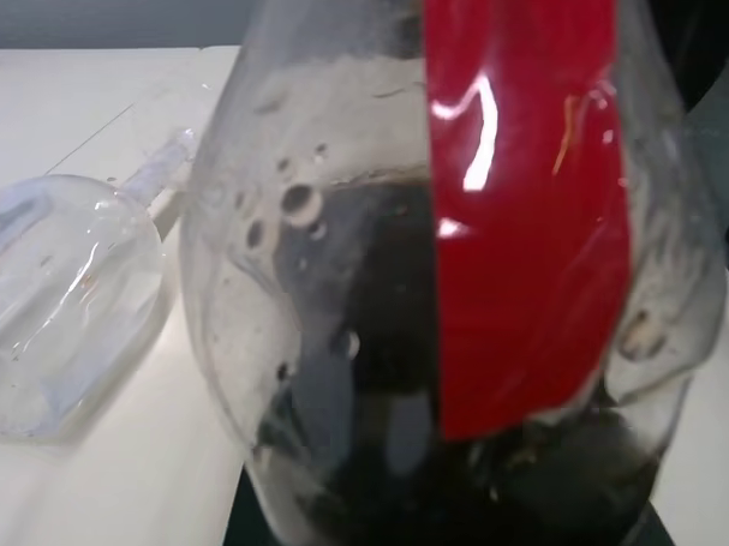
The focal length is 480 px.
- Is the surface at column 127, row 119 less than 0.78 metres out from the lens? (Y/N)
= Y
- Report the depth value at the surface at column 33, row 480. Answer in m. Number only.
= 0.178
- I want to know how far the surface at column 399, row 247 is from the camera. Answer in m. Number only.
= 0.105
